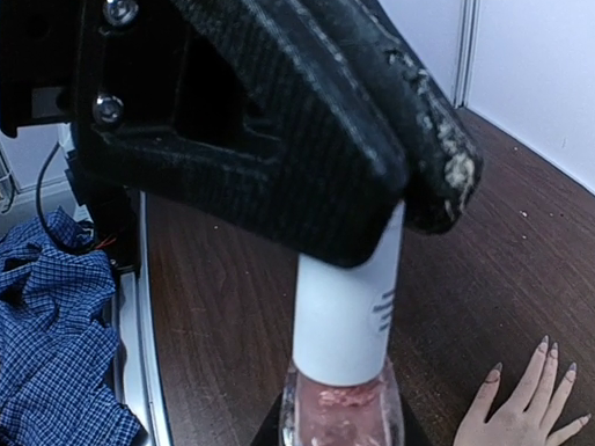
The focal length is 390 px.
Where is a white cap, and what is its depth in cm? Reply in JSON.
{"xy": [344, 304], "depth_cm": 5.5}
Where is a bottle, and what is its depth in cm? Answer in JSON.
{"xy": [342, 431], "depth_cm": 5.7}
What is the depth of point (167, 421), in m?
0.31
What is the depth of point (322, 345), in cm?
5.7
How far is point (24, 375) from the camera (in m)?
0.29
